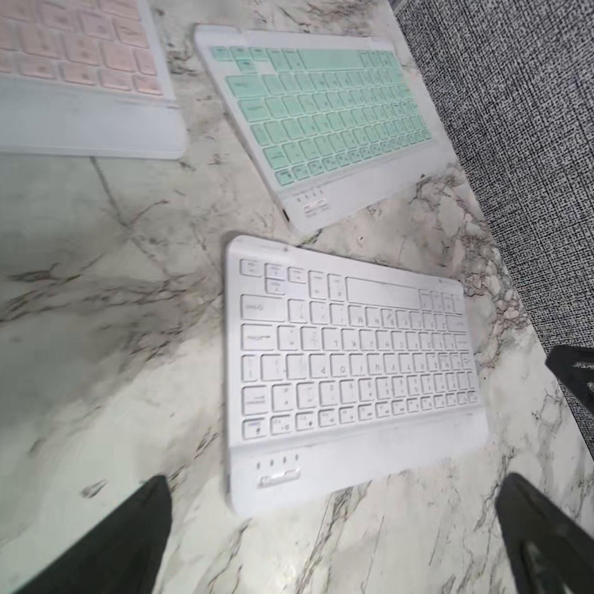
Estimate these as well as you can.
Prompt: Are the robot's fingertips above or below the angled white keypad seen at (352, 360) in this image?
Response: Below

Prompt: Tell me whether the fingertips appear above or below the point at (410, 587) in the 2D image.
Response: Above

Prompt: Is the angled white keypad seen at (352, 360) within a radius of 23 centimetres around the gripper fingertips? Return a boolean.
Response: True

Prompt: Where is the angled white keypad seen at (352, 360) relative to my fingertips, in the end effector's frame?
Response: 1.7 centimetres right, 5.5 centimetres down, 13.4 centimetres forward

